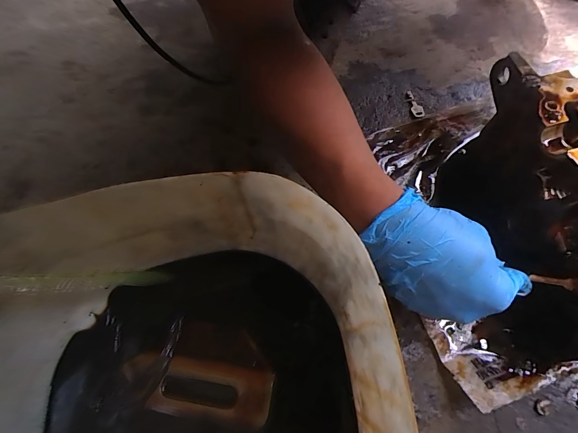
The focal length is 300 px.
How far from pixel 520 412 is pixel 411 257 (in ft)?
0.67

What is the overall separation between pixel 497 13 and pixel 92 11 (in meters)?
0.67

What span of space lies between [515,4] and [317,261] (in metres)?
0.54

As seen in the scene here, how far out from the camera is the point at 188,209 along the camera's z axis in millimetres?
226

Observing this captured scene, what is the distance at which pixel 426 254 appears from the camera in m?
0.21

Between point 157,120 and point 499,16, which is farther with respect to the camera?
point 499,16

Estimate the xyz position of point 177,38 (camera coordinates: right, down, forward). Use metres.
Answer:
(-0.182, -0.290, 0.483)

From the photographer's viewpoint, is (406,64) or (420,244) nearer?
(420,244)

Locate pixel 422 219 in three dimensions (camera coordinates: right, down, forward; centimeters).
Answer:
(9.3, 0.2, 20.6)

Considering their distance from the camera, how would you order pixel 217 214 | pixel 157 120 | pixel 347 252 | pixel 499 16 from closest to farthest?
pixel 347 252
pixel 217 214
pixel 157 120
pixel 499 16

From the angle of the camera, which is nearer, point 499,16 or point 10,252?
point 10,252

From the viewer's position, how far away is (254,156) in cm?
37.8

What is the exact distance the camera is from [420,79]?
0.42m

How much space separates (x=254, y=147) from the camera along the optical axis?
0.38 metres

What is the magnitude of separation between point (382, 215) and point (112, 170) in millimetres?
377

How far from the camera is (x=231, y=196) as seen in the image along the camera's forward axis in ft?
0.71

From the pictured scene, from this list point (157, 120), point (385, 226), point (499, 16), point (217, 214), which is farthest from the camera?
point (499, 16)

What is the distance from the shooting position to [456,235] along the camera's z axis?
20.7cm

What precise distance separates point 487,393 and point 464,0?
546 millimetres

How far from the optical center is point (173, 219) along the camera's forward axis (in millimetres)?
237

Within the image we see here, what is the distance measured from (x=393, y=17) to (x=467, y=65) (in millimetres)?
142

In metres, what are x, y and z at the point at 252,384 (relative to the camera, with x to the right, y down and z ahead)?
(-0.033, 0.151, 0.267)

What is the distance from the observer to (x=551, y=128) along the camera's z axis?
9.99 inches
